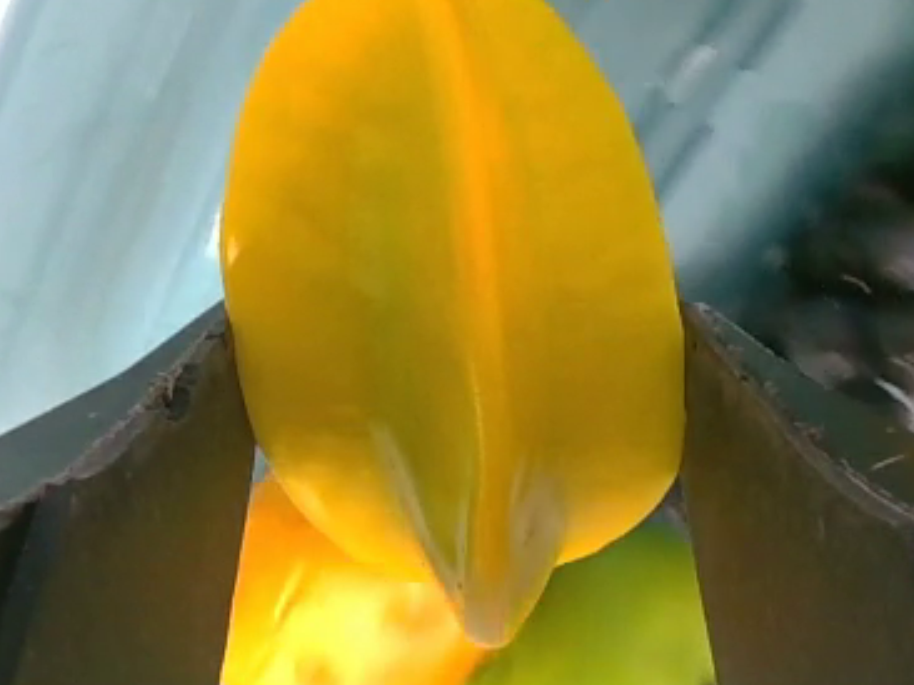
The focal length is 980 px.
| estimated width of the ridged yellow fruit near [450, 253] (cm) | 7.6 |
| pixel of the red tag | Can't see any red tag |
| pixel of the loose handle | Loose handle not visible |
